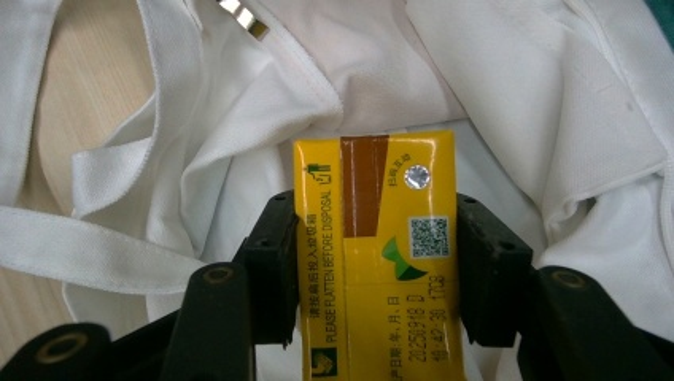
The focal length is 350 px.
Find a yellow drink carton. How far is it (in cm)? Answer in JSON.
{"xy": [374, 238], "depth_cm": 7.0}
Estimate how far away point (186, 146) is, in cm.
15.2
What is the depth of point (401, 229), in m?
0.07
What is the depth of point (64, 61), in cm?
18.7
